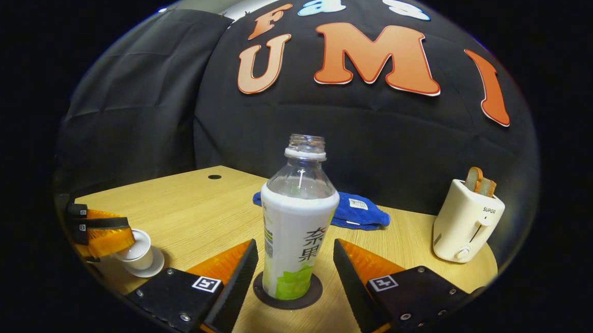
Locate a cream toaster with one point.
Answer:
[464,222]

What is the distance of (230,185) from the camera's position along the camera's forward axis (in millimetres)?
462

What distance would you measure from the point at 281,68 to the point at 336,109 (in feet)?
0.81

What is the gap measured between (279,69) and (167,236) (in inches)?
22.19

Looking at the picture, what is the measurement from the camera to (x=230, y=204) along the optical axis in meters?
0.34

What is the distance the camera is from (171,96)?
60.0cm

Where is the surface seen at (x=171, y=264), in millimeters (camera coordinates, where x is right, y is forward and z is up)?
(-169, 129, -148)

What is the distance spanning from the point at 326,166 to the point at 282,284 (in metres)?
0.34

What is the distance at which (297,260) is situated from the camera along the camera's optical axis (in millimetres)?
96

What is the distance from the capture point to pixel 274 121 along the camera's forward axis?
18.71 inches

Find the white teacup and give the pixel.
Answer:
(141, 257)

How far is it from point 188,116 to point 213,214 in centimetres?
71.9

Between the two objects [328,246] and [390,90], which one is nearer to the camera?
[328,246]

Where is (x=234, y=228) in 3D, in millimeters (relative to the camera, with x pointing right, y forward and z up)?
(-108, 254, -123)

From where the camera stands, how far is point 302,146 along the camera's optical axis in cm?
9.8

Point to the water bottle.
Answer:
(297, 229)

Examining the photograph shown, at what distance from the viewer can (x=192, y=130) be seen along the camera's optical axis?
75.6 cm

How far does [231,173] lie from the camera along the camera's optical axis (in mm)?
584

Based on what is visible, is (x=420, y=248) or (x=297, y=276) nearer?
(x=297, y=276)

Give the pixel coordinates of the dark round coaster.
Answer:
[288, 305]

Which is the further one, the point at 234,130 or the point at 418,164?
the point at 234,130
